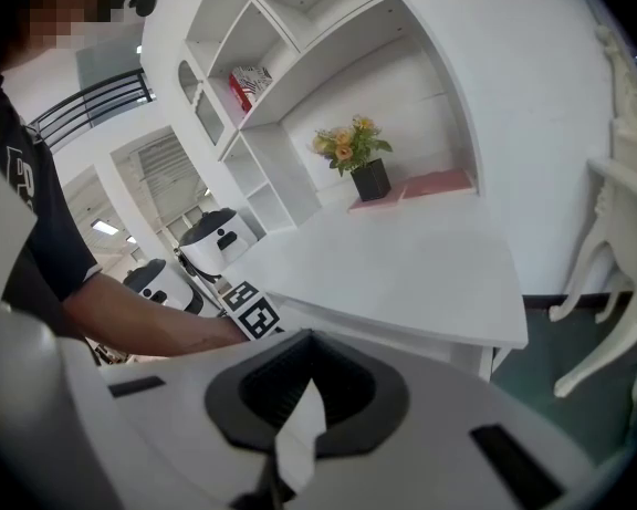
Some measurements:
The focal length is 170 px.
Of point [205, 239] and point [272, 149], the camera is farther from point [205, 239].
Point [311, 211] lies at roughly 33.2 inches from the camera.
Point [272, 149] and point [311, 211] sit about 14.0 inches from each other.
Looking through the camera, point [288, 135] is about 28.8 inches away.
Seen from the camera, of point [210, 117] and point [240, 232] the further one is point [240, 232].
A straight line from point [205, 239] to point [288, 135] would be 34.4 inches long.
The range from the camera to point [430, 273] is 9.2 inches.
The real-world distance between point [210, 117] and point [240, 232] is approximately 32.3 inches.
